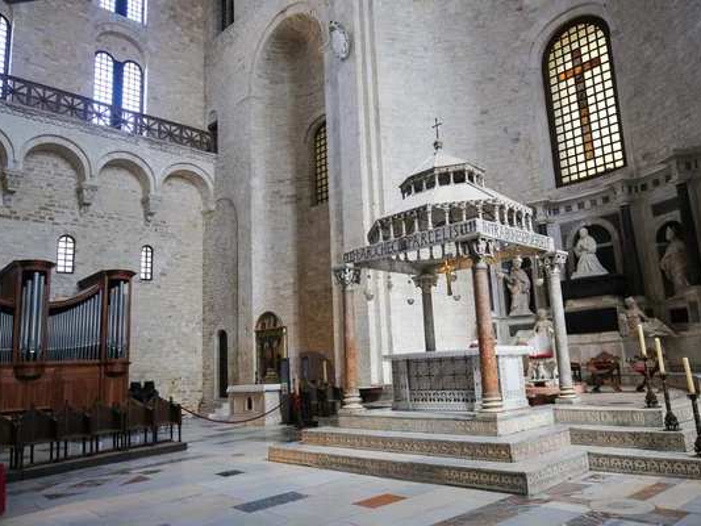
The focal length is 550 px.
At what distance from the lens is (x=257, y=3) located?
1792cm

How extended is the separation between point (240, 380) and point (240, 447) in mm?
7210

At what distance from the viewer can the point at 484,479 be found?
518 centimetres

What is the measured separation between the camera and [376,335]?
493 inches

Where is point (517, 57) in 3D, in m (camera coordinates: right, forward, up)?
(4.20, 13.59, 5.17)

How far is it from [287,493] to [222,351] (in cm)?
1248

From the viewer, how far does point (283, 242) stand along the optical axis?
1699 centimetres

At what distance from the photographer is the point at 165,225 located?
17736 mm

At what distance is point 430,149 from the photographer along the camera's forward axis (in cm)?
1385

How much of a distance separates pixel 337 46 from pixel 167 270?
875 centimetres

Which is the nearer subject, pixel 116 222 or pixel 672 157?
pixel 672 157

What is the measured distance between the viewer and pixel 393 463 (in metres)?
6.01

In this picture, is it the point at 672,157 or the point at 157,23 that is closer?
the point at 672,157

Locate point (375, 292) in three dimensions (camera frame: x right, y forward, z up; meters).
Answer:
(0.59, 12.75, -0.69)

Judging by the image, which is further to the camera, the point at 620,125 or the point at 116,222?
the point at 116,222

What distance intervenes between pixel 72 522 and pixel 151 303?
12.6 meters

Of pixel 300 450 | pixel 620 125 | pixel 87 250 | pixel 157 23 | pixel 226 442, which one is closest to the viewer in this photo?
pixel 300 450

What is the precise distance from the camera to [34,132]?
14.7 metres

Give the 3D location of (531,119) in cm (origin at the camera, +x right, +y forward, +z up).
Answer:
(445, 1323, 353)

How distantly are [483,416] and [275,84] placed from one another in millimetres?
14491

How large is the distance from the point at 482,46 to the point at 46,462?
43.0 feet

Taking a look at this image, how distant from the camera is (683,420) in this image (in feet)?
20.8

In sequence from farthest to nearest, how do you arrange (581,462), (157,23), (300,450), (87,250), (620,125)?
(157,23) > (87,250) > (620,125) > (300,450) > (581,462)
